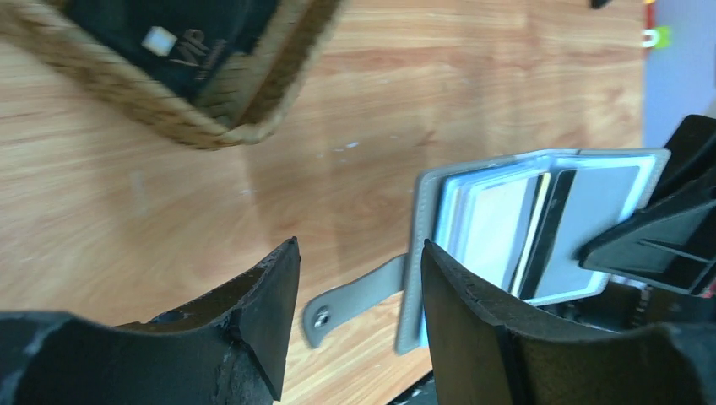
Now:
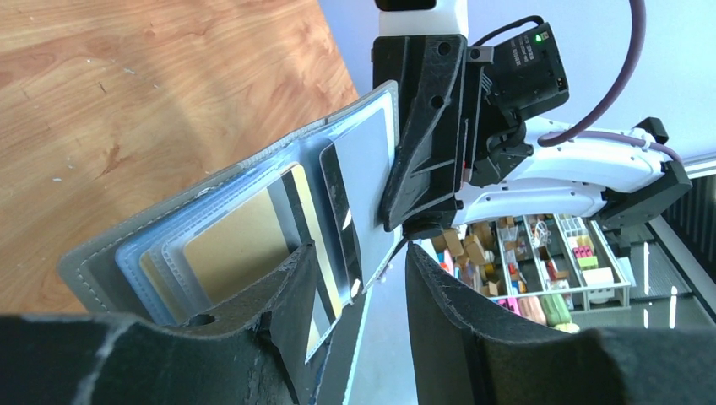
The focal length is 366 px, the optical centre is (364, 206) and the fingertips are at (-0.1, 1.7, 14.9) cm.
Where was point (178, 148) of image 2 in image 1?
[467, 150]
